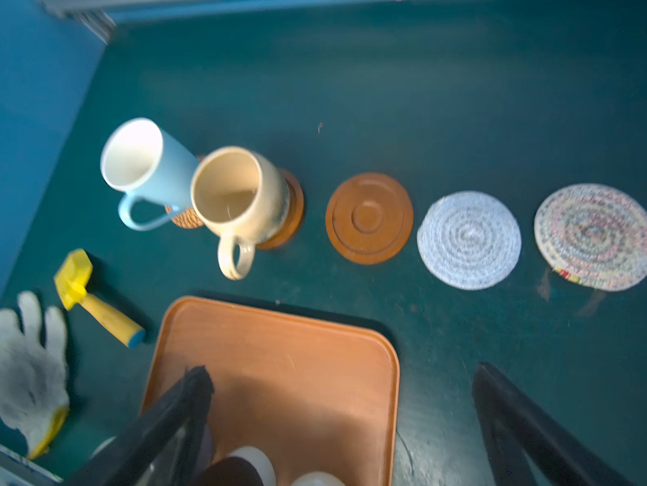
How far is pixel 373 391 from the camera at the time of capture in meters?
0.306

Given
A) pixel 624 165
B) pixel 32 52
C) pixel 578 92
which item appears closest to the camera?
pixel 624 165

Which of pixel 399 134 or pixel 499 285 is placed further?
pixel 399 134

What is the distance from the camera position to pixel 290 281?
0.357 meters

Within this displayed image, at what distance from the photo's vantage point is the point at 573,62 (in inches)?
12.45

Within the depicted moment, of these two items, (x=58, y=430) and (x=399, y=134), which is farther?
(x=58, y=430)

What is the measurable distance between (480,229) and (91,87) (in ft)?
2.429

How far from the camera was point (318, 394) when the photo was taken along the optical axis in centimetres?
32.0

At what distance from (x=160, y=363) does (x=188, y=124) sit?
0.345 meters

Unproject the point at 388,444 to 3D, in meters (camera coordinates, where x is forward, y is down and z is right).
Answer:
(0.291, 0.192, 0.068)

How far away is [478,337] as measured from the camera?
291 millimetres

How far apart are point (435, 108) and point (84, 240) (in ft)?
1.888

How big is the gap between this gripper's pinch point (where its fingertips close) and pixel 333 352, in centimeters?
23.9

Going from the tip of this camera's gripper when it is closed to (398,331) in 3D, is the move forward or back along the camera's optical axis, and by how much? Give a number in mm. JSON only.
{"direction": "forward", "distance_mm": 216}

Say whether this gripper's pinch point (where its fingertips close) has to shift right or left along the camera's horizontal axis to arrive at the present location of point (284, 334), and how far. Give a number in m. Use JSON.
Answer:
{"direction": "left", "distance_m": 0.050}

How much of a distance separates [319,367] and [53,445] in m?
0.378

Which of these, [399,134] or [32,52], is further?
[32,52]

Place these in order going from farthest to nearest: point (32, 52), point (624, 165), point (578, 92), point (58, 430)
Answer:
point (32, 52) → point (58, 430) → point (578, 92) → point (624, 165)

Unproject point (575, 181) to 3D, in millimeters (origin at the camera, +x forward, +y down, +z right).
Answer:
(293, -65, 286)

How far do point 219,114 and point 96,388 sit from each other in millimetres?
409

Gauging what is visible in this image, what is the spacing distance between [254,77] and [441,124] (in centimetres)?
30.7

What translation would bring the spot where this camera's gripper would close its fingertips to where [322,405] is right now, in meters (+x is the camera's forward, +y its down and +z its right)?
(0.220, 0.124, -0.004)

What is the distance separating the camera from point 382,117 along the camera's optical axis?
0.369m

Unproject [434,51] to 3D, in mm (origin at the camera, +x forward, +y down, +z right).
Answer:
(368, -257, 159)

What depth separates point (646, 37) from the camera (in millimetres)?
299

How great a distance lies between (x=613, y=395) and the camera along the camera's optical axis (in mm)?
254

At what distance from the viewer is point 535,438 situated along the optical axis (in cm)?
6.7
